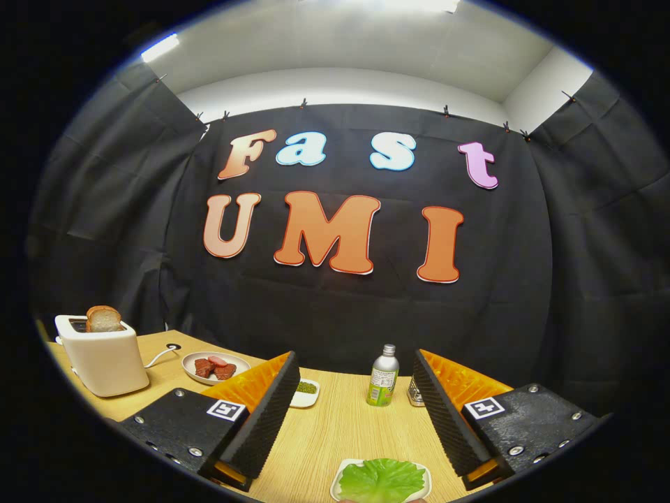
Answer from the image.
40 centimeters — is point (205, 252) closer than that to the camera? no
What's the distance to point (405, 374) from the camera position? 68.7 centimeters
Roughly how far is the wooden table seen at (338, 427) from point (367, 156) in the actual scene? 105.4 centimeters
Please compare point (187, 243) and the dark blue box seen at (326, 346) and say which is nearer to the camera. no dark blue box visible
